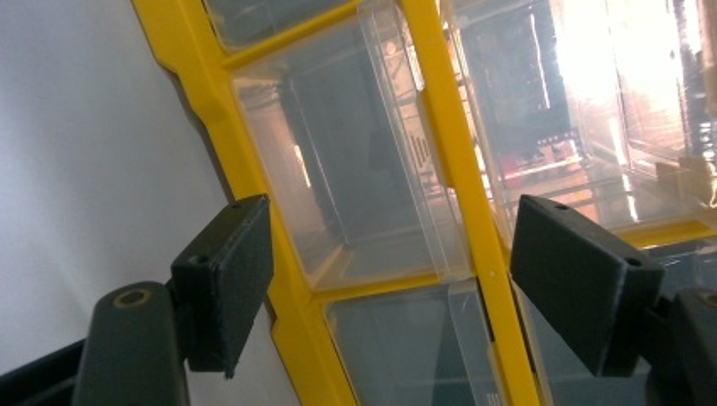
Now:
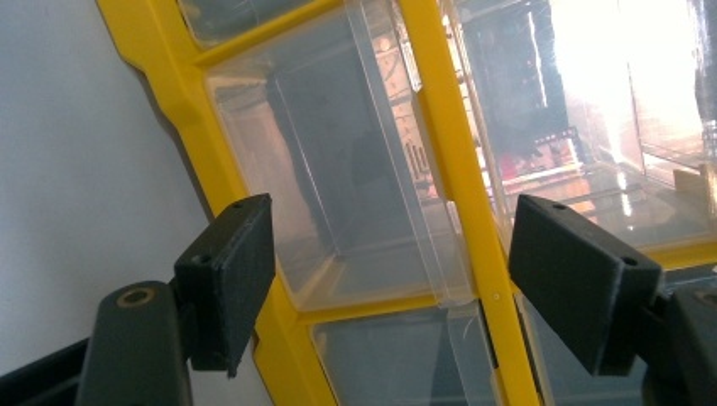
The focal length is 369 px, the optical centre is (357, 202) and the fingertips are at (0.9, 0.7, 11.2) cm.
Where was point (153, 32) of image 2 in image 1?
[186, 39]
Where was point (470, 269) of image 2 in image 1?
[469, 251]
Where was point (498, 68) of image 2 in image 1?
[498, 71]
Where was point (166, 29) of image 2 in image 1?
[198, 36]
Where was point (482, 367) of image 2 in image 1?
[480, 341]
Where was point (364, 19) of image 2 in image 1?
[374, 26]
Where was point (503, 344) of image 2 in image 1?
[498, 320]
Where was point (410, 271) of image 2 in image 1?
[413, 255]
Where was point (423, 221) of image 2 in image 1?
[428, 212]
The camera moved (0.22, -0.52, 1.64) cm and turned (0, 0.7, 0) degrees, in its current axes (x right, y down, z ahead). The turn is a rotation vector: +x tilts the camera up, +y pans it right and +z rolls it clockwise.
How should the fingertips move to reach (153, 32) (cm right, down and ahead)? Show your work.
Same point in image 1: (186, 39)
Lens distortion: small
With the camera's turn undone = (186, 39) rotated by (0, -0.7, 0) degrees = (180, 38)
Shift in x = 180 − 153 = 27 px
Pixels from centre = 180 − 357 = -177 px
Depth = (focal length × move right − pixels from centre × move ahead) ÷ shift = (369 × 0.22 − (-177) × 1.64) ÷ 27 = (81.18 − (-290.28)) ÷ 27 = 371.46 ÷ 27 = 13.8 cm
Right of the camera ≈ -7.8 cm
Down from the camera ≈ -6.4 cm
From the fingertips = (right, down, depth) − fingertips = (-7.8, -6.4, 13.8) − (0.9, 0.7, 11.2) = (-8.7, -7.1, 2.6) cm
Is that point where the fingertips would close? no
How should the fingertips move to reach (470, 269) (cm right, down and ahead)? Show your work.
Same point in image 1: (469, 251)
Lens distortion: small
With the camera's turn undone = (469, 251) rotated by (0, -0.7, 0) degrees = (464, 251)
Shift in y = 251 − 269 = -18 px
Pixels from centre = 251 − 202 = 49 px
Depth = (focal length × move down − pixels from centre × move ahead) ÷ shift = (369 × (-0.52) − 49 × 1.64) ÷ (-18) = (-191.88 − 80.36) ÷ (-18) = -272.24 ÷ (-18) = 15.1 cm
Right of the camera = (x − centre x) × depth ÷ focal length = (470 − 357) × 15.1 ÷ 369 = 4.6 cm
Down from the camera = (y − centre y) × depth ÷ focal length = (269 − 202) × 15.1 ÷ 369 = 2.7 cm
From the fingertips = (right, down, depth) − fingertips = (4.6, 2.7, 15.1) − (0.9, 0.7, 11.2) = (3.7, 2.0, 3.9) cm
Is that point where the fingertips would close? no
